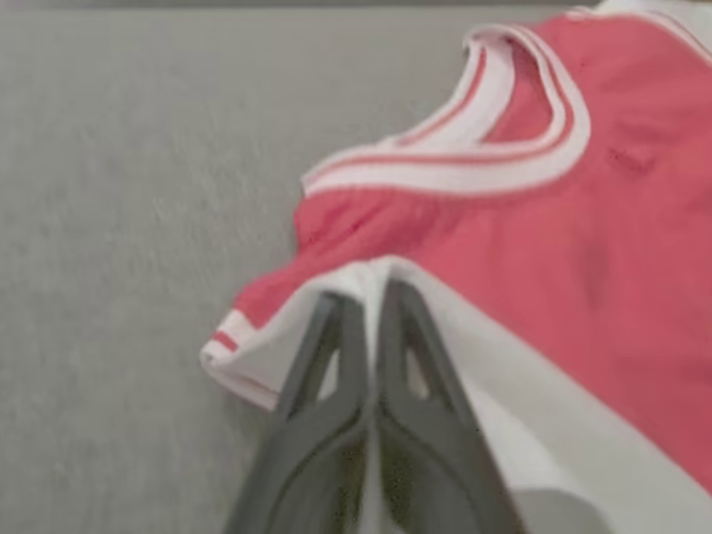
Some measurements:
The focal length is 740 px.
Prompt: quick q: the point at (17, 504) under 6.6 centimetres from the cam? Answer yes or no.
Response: No

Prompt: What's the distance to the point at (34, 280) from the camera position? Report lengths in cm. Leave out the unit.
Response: 19.5

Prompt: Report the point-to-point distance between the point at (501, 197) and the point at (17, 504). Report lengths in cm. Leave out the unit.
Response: 15.4

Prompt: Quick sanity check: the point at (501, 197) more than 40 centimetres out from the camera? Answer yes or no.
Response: No

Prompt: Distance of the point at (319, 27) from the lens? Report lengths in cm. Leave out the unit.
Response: 34.1

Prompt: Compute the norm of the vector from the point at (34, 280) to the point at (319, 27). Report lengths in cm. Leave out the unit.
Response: 19.8

